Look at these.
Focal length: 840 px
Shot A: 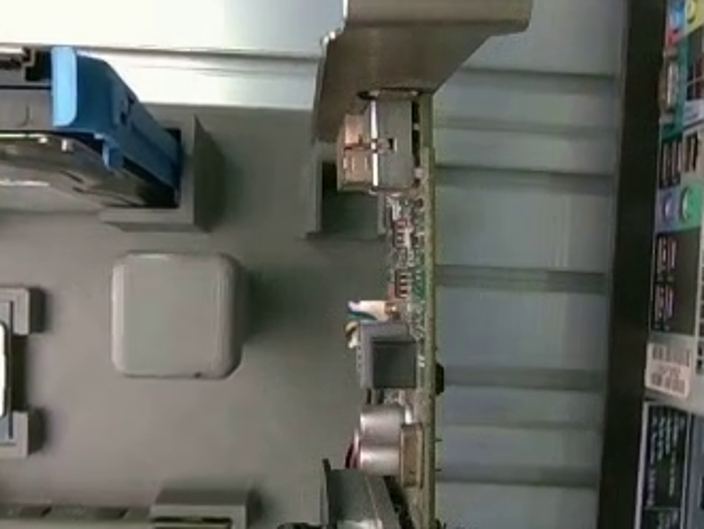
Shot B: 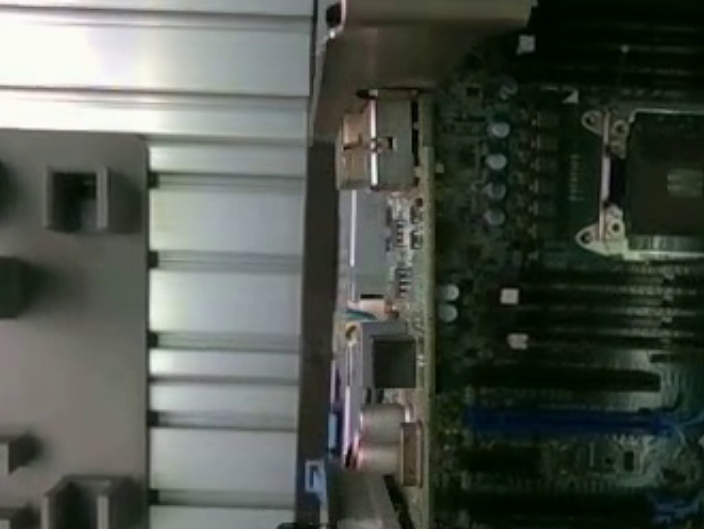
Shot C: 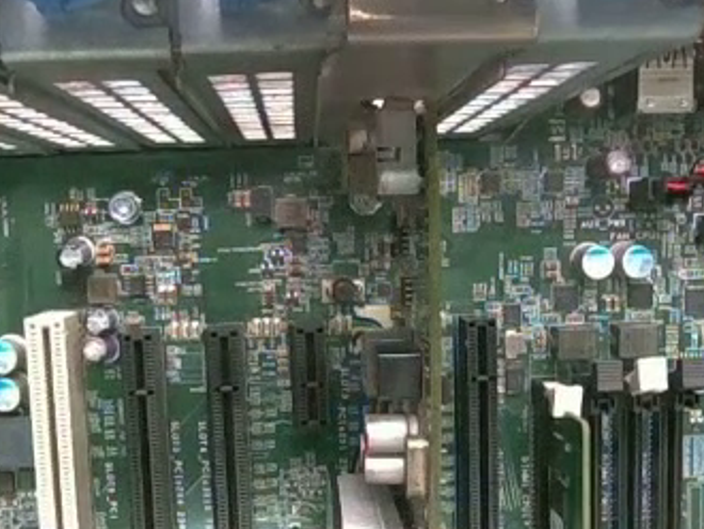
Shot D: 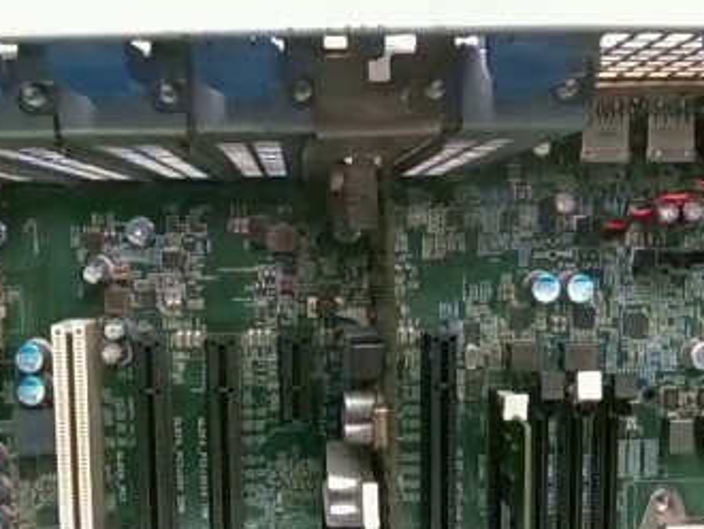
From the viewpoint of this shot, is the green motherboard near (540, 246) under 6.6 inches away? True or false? False
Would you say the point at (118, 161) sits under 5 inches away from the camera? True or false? False
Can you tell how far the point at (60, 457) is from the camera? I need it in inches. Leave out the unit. 8.8
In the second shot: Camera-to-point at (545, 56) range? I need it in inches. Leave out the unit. 15.9
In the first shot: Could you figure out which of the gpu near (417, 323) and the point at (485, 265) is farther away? point at (485, 265)
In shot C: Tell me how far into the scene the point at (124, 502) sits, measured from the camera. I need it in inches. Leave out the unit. 8.1
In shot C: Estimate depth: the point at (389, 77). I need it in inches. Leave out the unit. 4.6
